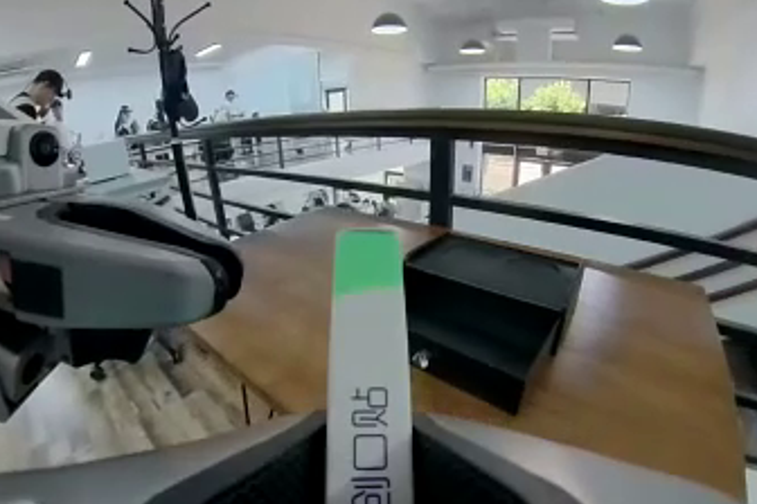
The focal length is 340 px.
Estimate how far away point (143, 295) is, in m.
0.101
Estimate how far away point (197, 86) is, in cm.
389.7
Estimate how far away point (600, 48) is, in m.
4.468
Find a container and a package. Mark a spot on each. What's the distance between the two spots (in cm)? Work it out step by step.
Container: pixel (492, 316), depth ≈ 43.6 cm
Package: pixel (370, 428), depth ≈ 8.8 cm
Gap across the image ≈ 16.0 cm
Depth gap = 43.6 - 8.8 = 34.8 cm
Total distance = √(gap across the image² + depth gap²) = √(16.0² + 34.8²) = 38.3 cm
